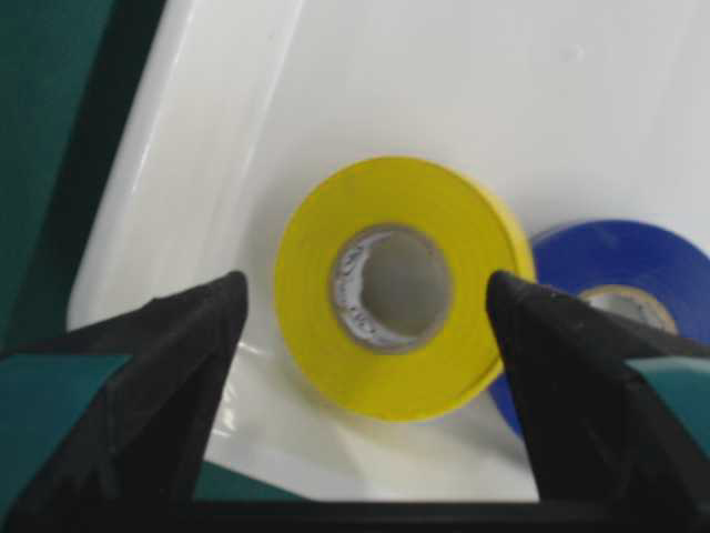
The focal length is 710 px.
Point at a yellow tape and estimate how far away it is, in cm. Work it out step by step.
Position in the image: (388, 366)
Opposite edges: (349, 412), (442, 167)
Apparent size = √((442 - 349)² + (412 - 167)²) = 262 px
True size ≈ 7.3 cm
Depth = focal length × true size / apparent size = 710 × 7.3 / 262 = 19.8 cm
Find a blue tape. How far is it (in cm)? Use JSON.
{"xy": [634, 249], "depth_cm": 20.0}
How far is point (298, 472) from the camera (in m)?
0.19
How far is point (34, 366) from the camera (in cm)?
10.1
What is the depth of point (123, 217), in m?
0.19
